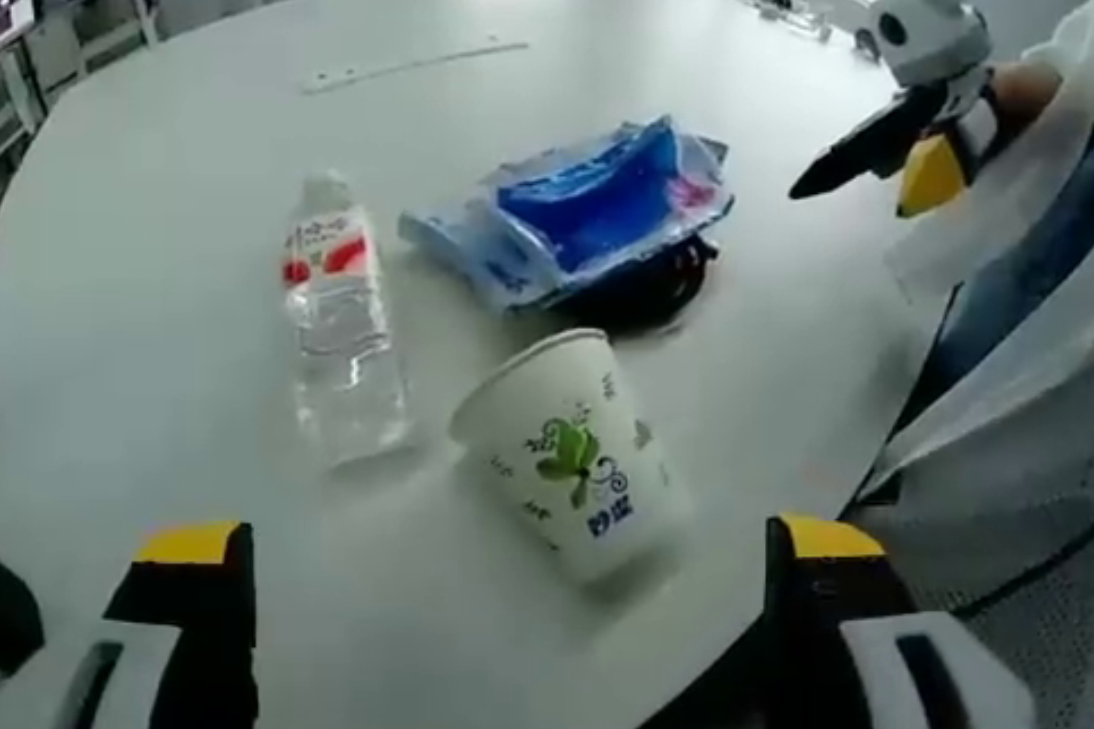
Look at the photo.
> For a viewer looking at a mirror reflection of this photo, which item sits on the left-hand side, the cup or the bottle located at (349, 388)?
The cup
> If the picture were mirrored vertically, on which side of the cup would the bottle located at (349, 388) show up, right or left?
Left
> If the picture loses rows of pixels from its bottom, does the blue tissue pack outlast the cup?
Yes
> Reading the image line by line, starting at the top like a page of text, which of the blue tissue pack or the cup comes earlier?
The blue tissue pack
